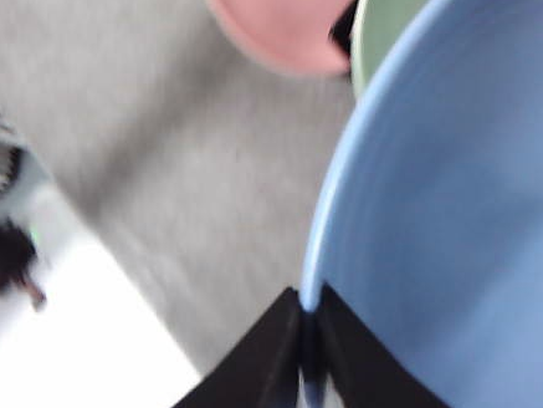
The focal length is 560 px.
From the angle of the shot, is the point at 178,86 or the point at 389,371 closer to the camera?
the point at 389,371

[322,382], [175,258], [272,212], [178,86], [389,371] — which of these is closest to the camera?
[389,371]

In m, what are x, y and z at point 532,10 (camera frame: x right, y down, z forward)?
(0.056, -0.042, 0.117)

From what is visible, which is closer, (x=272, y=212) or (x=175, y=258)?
(x=272, y=212)

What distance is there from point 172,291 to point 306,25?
0.838 feet

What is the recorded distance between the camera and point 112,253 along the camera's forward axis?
1.781ft

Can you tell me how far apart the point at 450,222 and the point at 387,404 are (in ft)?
0.213

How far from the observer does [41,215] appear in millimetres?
598

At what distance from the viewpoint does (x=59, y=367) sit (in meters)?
0.535

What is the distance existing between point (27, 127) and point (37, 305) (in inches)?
8.13

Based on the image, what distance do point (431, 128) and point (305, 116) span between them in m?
0.373

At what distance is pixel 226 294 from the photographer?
1.563 feet

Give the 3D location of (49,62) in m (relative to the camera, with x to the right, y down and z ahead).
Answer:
(-0.257, -0.164, 0.661)

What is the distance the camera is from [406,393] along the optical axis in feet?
0.261

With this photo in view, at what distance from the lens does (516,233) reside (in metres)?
0.136

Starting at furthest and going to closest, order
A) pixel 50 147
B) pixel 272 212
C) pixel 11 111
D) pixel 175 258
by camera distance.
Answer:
pixel 11 111 > pixel 50 147 > pixel 175 258 > pixel 272 212

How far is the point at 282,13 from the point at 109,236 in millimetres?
267

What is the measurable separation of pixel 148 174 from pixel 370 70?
0.981 feet

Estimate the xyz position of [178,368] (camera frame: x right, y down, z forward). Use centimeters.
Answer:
(-7.6, 13.5, 47.8)

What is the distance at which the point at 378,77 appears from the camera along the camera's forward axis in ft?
0.328

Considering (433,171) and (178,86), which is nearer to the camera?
(433,171)

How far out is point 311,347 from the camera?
110 mm

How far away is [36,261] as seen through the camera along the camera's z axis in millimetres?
583
